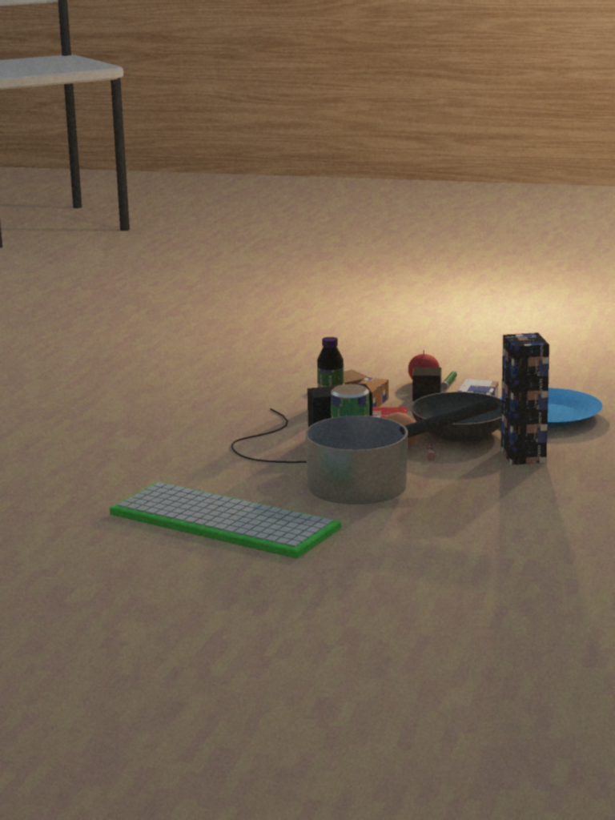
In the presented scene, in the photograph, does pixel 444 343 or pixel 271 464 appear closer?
pixel 271 464

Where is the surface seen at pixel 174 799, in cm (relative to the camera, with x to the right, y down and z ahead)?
(-14.9, 43.8, 177.9)

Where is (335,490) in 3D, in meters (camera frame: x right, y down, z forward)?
(0.045, 0.131, 2.580)

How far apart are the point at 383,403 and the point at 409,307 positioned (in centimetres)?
69.8

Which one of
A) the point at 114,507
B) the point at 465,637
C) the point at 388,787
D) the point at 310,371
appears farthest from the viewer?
the point at 310,371

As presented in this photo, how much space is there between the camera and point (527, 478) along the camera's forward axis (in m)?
2.67

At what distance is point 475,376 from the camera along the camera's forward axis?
319.7cm

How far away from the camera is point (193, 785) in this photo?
1.81m

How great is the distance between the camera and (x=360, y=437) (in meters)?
2.71

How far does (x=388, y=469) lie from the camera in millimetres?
2575

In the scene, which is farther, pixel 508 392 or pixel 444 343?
pixel 444 343

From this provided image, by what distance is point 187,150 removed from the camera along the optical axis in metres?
5.35

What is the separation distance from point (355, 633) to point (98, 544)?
0.50 meters

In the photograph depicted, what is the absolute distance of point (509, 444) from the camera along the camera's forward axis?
8.943 feet

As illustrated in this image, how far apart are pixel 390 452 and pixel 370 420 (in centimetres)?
14.6

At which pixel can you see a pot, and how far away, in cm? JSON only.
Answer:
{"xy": [373, 465], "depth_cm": 255.8}

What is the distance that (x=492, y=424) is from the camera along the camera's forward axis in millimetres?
2803

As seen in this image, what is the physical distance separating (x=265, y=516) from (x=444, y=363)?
900 millimetres
